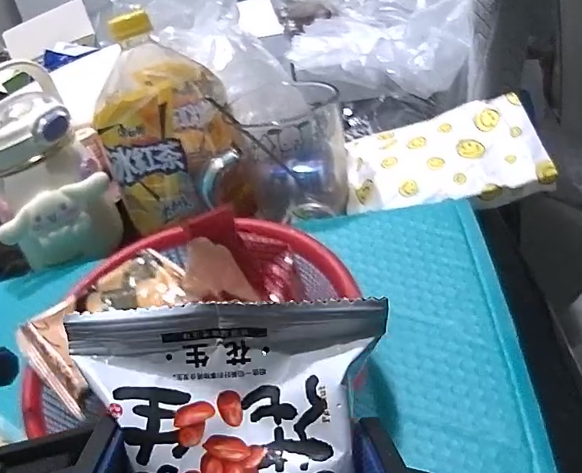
how far the surface at column 93, row 144 from the surface at column 490, row 33
No need to be exact. Don't use digits.
Answer:
fifteen inches
Tell me which of the surface at column 448, row 468 and the surface at column 14, row 127 sits nearer to the lens.
Answer:
the surface at column 448, row 468
What's the z-distance of the surface at column 490, row 33 from the camera? No need to be exact. Don't use digits.
Answer:
sixteen inches
